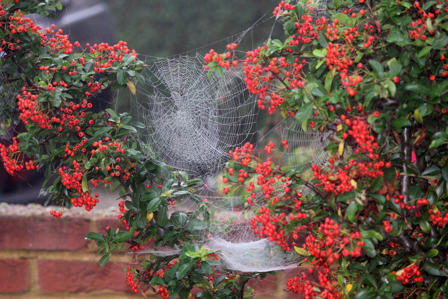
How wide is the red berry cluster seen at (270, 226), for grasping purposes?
4.9 centimeters
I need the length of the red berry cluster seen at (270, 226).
7.3 centimeters
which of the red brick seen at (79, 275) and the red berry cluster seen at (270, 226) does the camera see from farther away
the red brick
